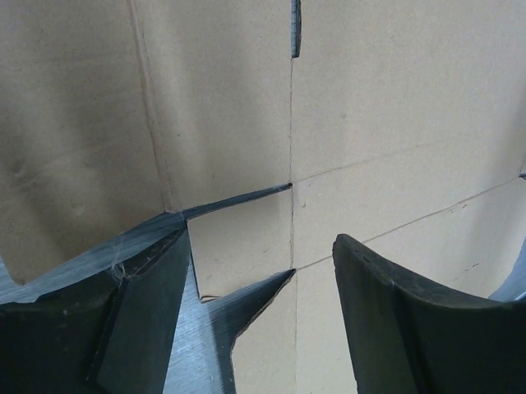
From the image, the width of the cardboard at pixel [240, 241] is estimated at 2.1 in.
